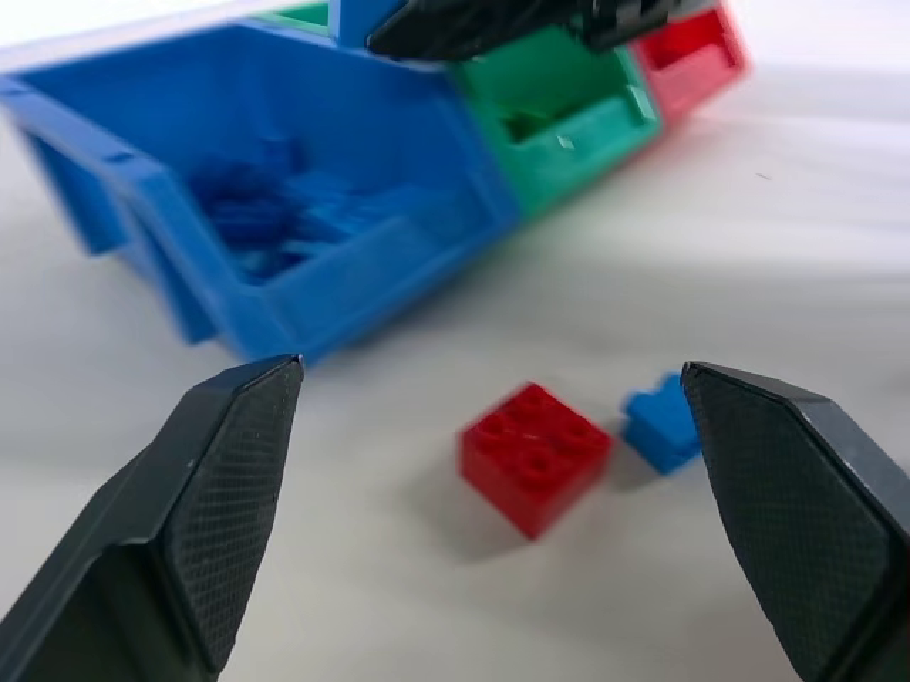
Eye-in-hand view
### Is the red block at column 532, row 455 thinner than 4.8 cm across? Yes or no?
yes

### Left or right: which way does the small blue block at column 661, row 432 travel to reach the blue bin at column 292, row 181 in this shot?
left

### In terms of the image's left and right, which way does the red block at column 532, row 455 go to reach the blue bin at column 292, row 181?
left

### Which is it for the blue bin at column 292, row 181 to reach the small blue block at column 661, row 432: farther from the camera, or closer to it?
closer

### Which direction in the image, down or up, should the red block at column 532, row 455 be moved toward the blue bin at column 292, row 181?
up

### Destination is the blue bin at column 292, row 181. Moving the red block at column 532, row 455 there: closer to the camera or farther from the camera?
farther

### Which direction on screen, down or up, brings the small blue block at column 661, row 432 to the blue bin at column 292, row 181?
up

